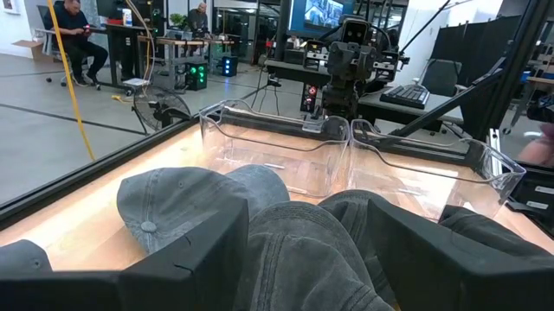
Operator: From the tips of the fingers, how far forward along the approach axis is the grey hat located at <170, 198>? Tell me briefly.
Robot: Around 190 mm forward.
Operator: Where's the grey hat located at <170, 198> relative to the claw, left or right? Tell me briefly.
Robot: Left, judging by the image.
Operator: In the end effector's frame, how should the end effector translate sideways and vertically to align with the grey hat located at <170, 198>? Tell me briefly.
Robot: Go 137 mm left and 98 mm down.
